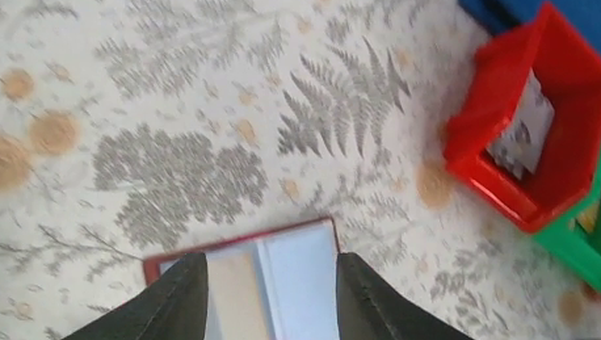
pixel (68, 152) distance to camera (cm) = 37.4
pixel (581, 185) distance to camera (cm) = 52.3
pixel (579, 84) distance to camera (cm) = 58.9
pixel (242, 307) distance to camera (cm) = 40.3
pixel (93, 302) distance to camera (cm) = 36.6
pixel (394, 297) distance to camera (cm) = 10.7
